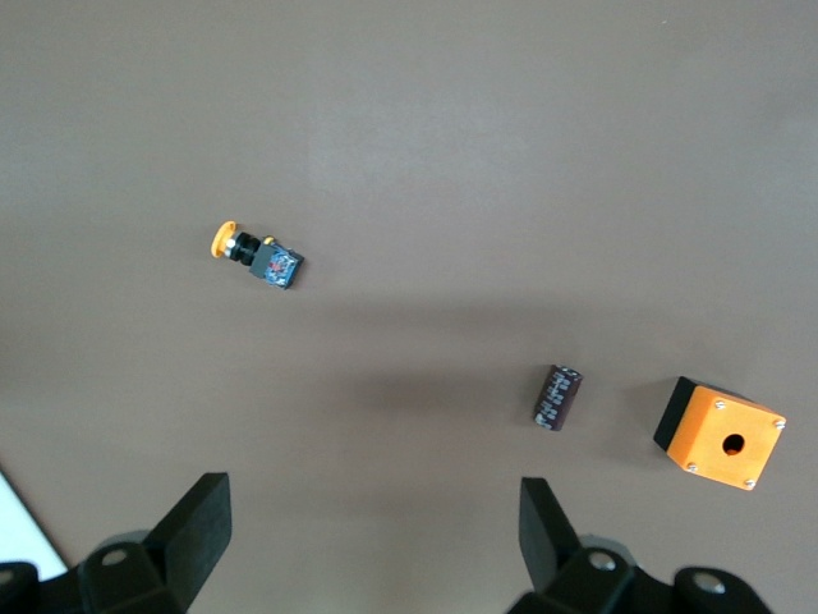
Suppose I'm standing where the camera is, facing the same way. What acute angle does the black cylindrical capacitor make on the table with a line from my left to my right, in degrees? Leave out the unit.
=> 72
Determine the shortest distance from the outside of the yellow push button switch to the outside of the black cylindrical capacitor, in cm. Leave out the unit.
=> 10.0
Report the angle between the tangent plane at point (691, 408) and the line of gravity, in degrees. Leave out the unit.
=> 1
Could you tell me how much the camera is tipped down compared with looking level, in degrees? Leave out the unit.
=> 80
